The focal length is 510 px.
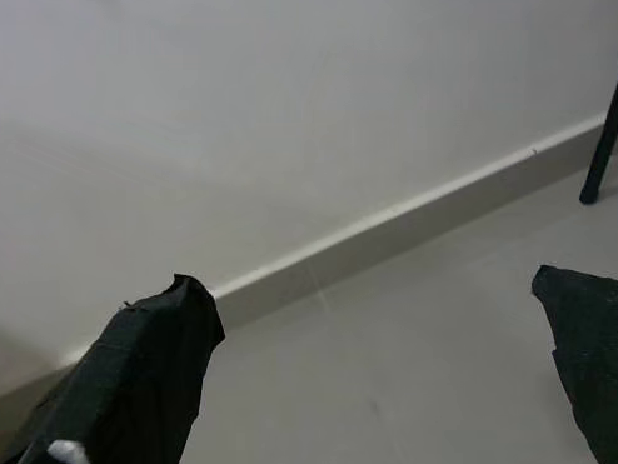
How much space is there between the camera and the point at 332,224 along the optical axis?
0.774 m

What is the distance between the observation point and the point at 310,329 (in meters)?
0.753

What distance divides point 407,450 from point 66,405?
56.0cm

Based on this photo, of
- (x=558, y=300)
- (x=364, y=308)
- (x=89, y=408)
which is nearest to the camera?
(x=89, y=408)

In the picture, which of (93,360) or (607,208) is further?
(607,208)

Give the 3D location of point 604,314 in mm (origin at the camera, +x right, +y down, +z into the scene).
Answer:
(46, 13, 75)

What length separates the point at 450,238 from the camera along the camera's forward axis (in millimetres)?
810

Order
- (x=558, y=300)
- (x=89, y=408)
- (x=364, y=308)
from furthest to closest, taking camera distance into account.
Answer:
(x=364, y=308) > (x=558, y=300) > (x=89, y=408)

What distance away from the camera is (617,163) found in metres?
0.821

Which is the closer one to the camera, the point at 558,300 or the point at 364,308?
the point at 558,300

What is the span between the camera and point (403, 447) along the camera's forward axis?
1.833 feet

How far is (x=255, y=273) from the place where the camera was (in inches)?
30.98

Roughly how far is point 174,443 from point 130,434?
1.4cm

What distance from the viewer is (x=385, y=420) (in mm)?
591

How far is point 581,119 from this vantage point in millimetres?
780

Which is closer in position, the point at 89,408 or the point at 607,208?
the point at 89,408

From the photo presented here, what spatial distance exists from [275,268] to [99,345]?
716 mm

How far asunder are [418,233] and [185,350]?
2.480 ft

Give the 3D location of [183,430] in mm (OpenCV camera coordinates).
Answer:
(-20, 31, 80)

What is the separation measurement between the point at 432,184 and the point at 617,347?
0.729m

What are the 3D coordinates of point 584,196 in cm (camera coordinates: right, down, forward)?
(43.5, -5.5, 77.5)

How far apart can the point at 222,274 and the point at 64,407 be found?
28.40 inches

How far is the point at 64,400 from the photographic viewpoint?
0.205 ft
